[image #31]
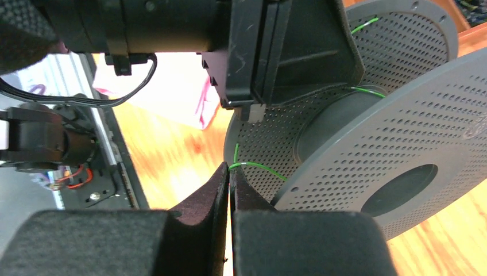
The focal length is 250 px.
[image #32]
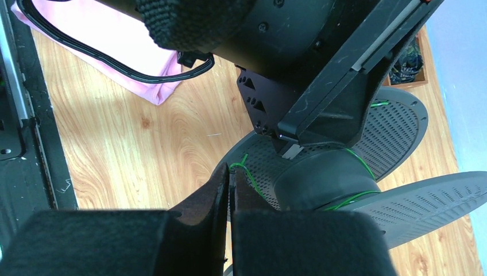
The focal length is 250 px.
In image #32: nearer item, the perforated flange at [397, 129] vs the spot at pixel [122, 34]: perforated flange at [397, 129]
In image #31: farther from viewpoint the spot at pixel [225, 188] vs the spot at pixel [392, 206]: spot at pixel [392, 206]
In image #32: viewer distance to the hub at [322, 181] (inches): 6.9
